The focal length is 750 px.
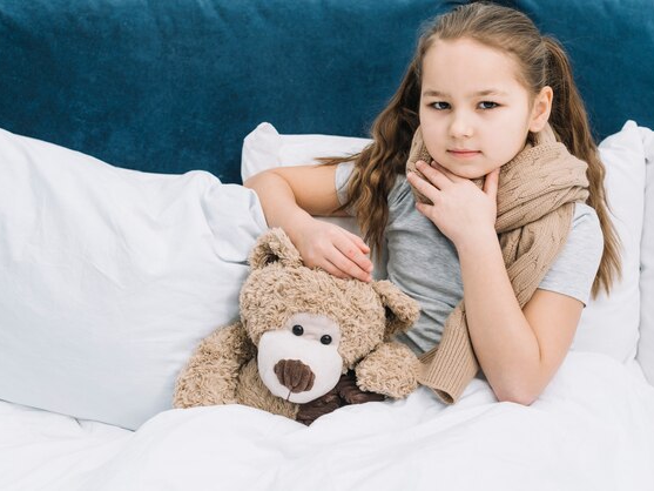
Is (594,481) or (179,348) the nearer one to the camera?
(594,481)

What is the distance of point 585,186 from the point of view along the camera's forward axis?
105 centimetres

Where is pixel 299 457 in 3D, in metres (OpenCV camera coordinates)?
(-0.03, 0.25, 0.88)

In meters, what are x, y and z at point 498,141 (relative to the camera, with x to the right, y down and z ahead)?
(0.23, -0.14, 1.01)

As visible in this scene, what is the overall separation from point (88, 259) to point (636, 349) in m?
0.87

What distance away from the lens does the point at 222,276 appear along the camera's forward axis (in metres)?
1.06

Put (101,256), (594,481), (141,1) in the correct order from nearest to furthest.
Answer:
1. (594,481)
2. (101,256)
3. (141,1)

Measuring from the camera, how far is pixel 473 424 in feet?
2.85

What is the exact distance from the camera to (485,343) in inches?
38.6

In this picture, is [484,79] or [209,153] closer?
[484,79]

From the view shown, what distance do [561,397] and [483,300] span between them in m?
0.16

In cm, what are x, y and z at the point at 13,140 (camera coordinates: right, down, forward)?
(-44, -15, 104)

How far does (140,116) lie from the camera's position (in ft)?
4.17

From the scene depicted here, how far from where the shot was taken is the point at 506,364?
97 centimetres

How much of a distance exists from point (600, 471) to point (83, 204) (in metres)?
0.75

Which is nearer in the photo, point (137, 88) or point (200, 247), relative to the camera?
point (200, 247)

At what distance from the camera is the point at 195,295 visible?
1050 mm

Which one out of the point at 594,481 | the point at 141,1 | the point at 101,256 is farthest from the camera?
the point at 141,1

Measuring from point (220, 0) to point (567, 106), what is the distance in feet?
1.96

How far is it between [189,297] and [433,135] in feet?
1.33

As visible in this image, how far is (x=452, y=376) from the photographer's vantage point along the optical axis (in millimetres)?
969

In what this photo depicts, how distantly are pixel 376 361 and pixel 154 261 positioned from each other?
0.34m

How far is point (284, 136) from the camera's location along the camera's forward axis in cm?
128
